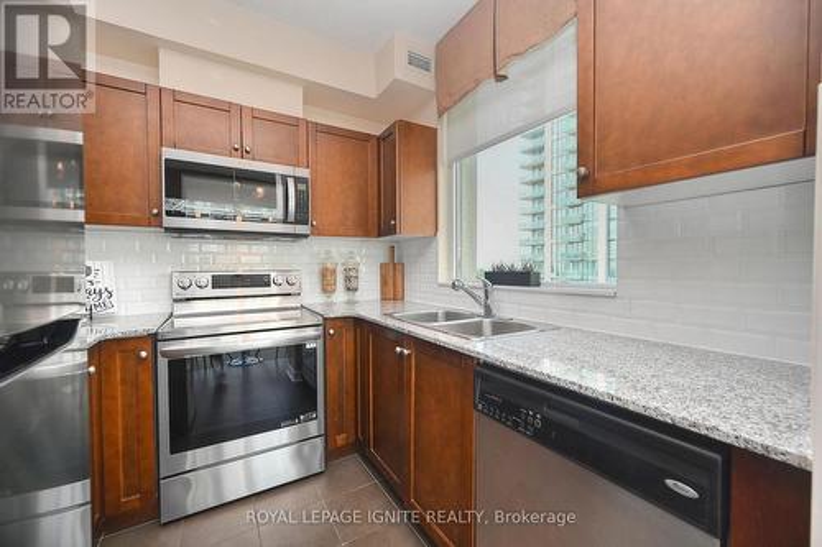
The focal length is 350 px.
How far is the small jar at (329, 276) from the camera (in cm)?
263.9
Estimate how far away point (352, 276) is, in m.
2.741
